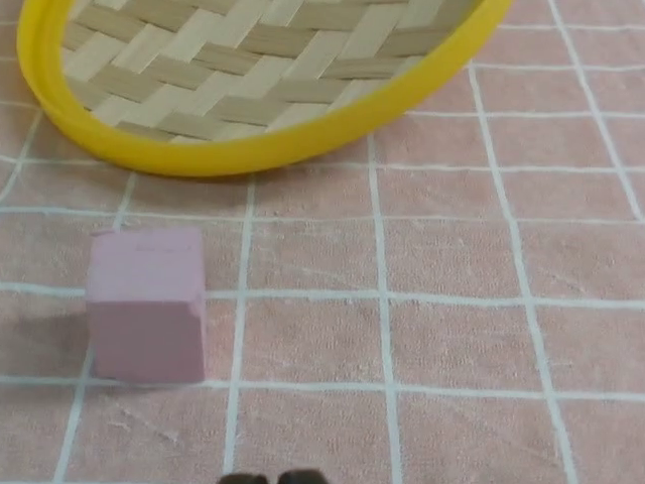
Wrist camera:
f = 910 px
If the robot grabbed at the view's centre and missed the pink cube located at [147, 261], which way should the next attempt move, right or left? Left.
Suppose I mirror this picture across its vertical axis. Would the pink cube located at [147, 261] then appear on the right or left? Right.
